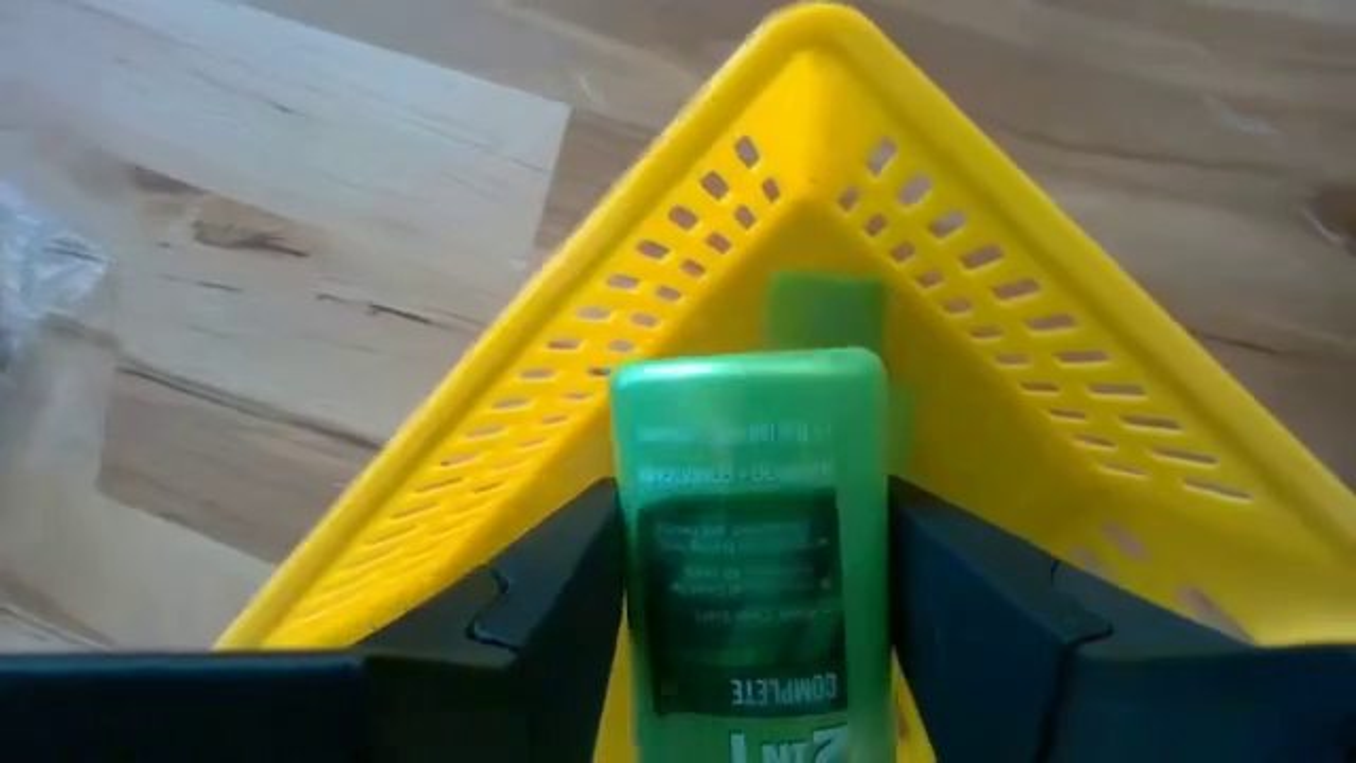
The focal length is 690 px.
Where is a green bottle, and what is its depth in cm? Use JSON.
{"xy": [746, 554], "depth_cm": 8.7}
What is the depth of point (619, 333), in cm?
13.1
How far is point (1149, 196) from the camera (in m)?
0.13
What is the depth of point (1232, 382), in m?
0.08
